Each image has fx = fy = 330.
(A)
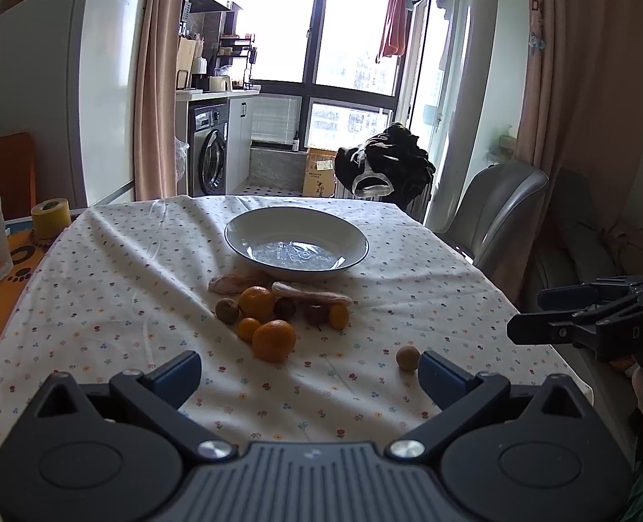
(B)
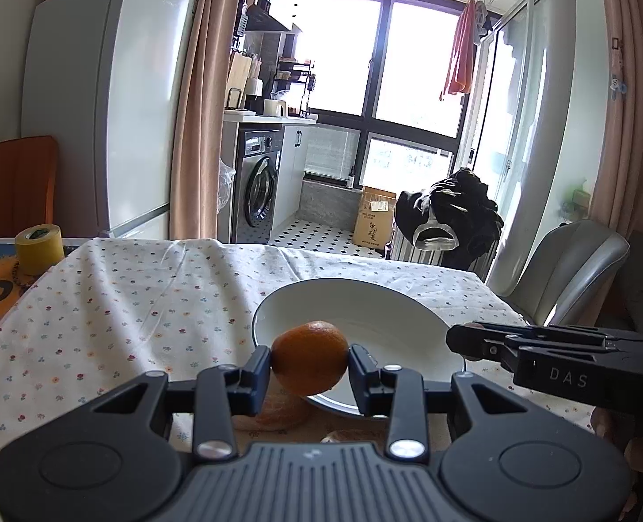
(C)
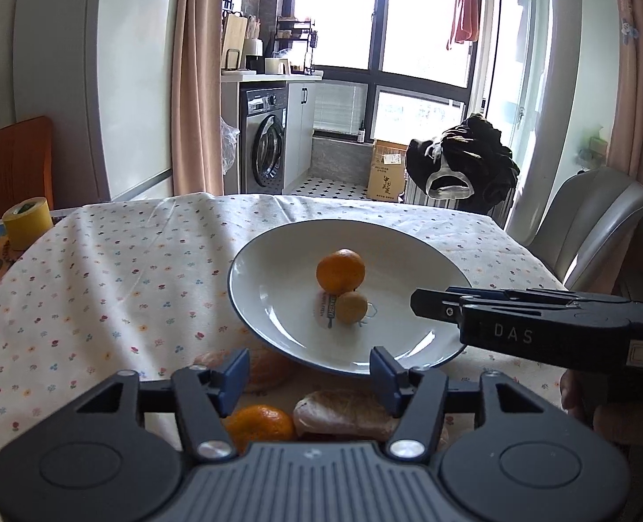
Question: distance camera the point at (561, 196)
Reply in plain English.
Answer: Looks like 3.2ft.

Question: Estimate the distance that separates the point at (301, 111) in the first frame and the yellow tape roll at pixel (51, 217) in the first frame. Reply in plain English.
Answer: About 8.9ft apart.

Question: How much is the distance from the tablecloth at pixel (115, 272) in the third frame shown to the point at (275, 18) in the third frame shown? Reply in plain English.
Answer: Around 9.2ft, point to point.

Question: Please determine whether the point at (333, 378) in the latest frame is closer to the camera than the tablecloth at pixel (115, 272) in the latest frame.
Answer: yes

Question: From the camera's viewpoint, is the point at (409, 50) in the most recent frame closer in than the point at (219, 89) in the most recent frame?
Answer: no

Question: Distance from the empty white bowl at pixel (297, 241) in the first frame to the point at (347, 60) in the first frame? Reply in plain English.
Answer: Roughly 8.7ft.

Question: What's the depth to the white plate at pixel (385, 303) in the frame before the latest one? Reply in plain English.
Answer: Close to 1.2ft.

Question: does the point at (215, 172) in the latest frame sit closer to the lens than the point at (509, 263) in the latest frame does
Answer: no

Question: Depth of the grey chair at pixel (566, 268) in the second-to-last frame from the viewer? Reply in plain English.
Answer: Maybe 3.1ft.

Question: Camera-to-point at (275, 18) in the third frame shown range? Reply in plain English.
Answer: Roughly 7.2ft from the viewpoint.

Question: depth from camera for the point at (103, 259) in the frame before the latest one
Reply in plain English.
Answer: Somewhere near 1.3ft.

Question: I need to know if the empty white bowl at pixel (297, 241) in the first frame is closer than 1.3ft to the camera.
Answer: no

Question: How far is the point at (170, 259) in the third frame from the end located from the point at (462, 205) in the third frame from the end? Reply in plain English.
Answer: They're about 4.3ft apart.

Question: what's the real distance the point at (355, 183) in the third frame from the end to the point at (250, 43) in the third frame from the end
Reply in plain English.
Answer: About 6.6ft apart.

